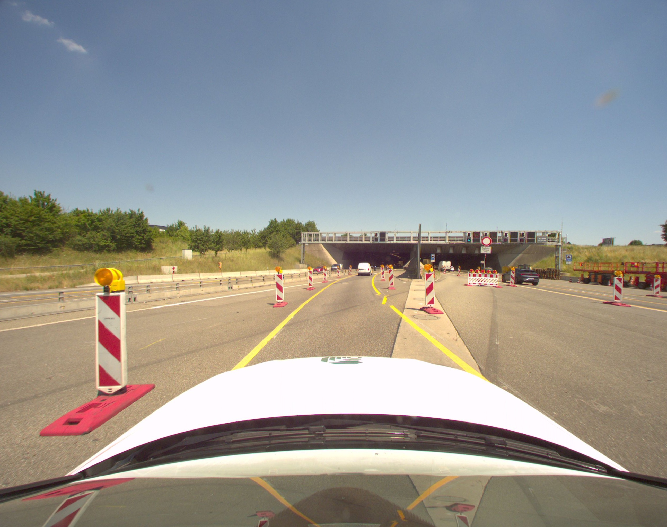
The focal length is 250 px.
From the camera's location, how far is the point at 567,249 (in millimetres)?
56856

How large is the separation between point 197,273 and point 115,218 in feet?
75.6

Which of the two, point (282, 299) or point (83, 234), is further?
point (83, 234)

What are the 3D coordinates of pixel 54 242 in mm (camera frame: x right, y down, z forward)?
(-39145, -2665, 34502)

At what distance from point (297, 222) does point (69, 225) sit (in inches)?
1961

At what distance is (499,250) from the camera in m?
69.6

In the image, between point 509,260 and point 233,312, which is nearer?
point 233,312

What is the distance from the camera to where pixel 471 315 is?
7555 mm

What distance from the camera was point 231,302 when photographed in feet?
36.8

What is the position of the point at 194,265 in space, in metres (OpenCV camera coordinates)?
(-20.52, 0.56, 35.59)

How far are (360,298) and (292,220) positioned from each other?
6963cm

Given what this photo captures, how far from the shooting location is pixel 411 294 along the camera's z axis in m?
12.7

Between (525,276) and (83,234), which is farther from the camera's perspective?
(83,234)

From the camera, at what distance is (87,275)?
24579 mm

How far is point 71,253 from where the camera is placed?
35230 millimetres

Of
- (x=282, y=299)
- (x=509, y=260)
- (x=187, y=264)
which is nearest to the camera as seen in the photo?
(x=282, y=299)

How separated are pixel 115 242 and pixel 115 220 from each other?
4.08 m

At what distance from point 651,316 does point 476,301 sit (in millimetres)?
5332

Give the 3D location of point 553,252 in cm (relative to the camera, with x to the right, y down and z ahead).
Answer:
(5112, -236, 5920)

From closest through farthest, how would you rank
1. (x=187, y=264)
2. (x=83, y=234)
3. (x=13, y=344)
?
(x=13, y=344) → (x=187, y=264) → (x=83, y=234)

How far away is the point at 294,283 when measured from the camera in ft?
75.3

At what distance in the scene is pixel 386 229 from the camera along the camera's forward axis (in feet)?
185

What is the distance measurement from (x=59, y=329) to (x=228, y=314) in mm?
4006
